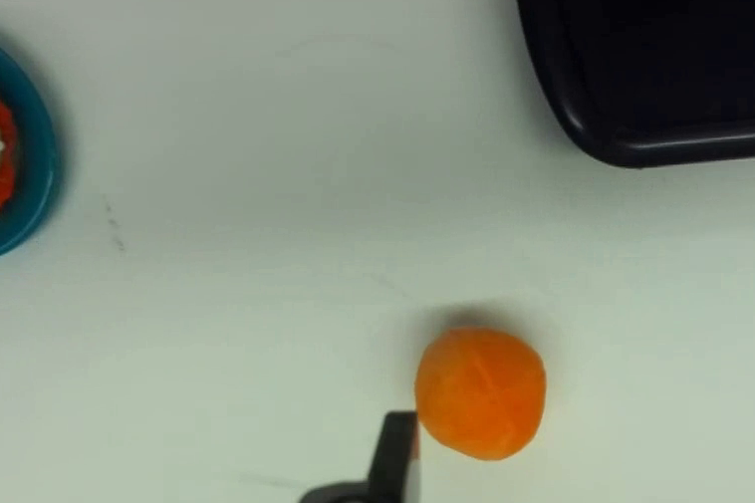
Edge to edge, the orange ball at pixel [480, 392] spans 2.1in.
